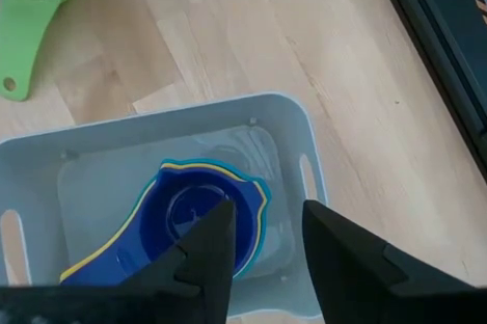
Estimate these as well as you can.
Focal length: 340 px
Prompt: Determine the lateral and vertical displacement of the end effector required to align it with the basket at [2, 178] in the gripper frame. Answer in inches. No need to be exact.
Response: Left by 6 inches, down by 1 inch

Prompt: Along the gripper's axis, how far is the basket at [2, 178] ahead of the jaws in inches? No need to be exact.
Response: 3 inches

